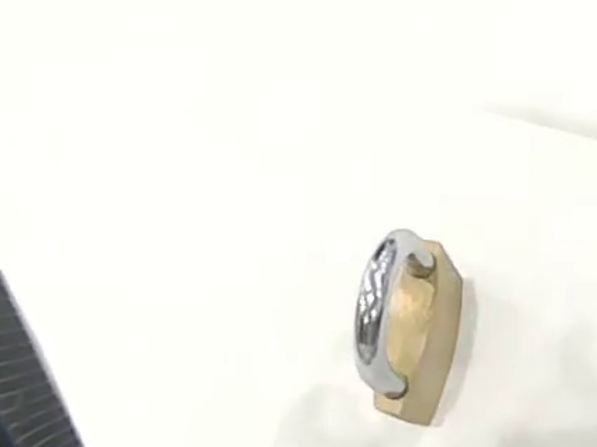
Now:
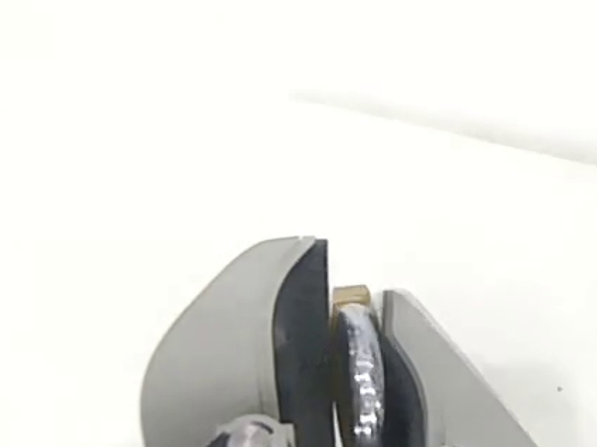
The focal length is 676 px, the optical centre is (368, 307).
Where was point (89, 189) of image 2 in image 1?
[304, 182]
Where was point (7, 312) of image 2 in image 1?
[230, 277]
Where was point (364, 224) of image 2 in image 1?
[536, 229]
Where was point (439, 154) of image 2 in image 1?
out of view
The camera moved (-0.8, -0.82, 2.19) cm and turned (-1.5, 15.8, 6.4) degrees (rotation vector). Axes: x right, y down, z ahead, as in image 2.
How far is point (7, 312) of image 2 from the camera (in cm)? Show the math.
In image 1: (230, 277)
Lens distortion: small
Without the rotation = (230, 277) rotated by (1.5, -15.8, -6.4) degrees = (15, 284)
Disparity in y = 284 - 312 = -28 px
Pixels from centre = 284 - 307 = -23 px
Depth = (focal length · move down - pixels from centre · move ahead) / disparity = (676 · (-0.82) - (-23) · 2.19) / (-28) = (-554.32 - (-50.37)) / (-28) = -503.95 / (-28) = 18.0 cm
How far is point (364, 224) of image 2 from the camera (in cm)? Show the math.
In image 1: (536, 229)
Lens distortion: small
Without the rotation = (536, 229) rotated by (1.5, -15.8, -6.4) degrees = (336, 206)
Disparity in x = 336 - 364 = -28 px
Pixels from centre = 336 - 368 = -32 px
Depth = (focal length · move right - pixels from centre · move ahead) / disparity = (676 · (-0.8) - (-32) · 2.19) / (-28) = (-540.8 - (-70.08)) / (-28) = -470.72 / (-28) = 16.8 cm
